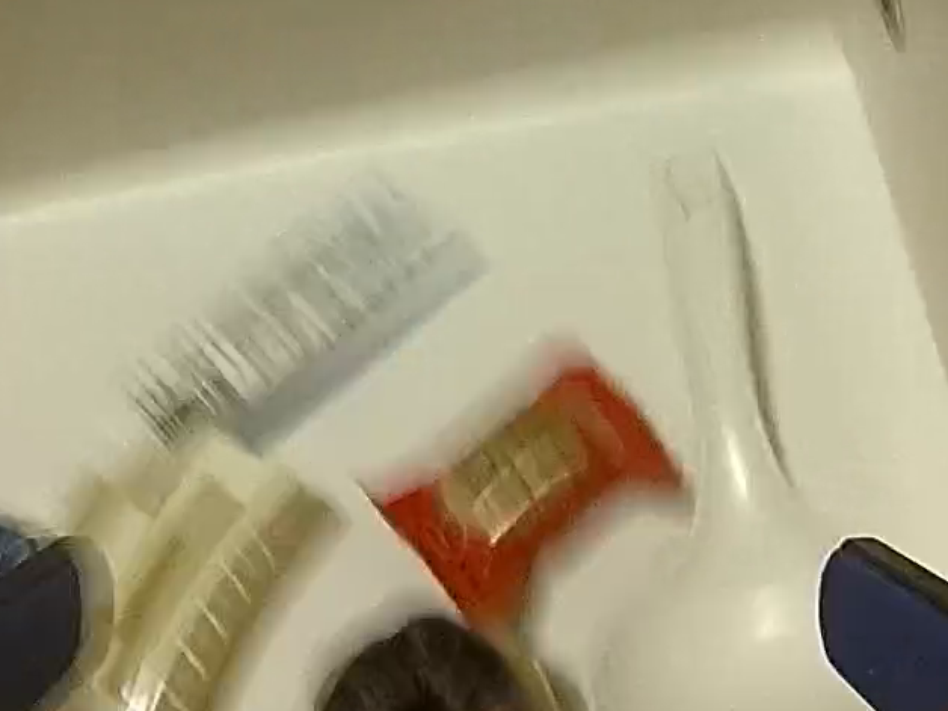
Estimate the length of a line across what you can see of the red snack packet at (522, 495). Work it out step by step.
True span ≈ 6.2 cm
Endpoints: (430, 572), (634, 404)
Span in the image = √((634 - 430)² + (572 - 404)²) = 264 px
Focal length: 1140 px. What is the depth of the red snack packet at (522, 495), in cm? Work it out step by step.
Distance from the camera = focal length · true span / span in the image = 1140 · 6.2 / 264 = 26.8 cm
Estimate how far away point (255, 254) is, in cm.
35.2
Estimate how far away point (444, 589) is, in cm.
25.4
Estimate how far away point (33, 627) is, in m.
0.104
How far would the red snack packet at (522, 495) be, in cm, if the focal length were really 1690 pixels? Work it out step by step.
Distance from the camera = focal length · true span / span in the image = 1690 · 6.2 / 264 = 39.7 cm
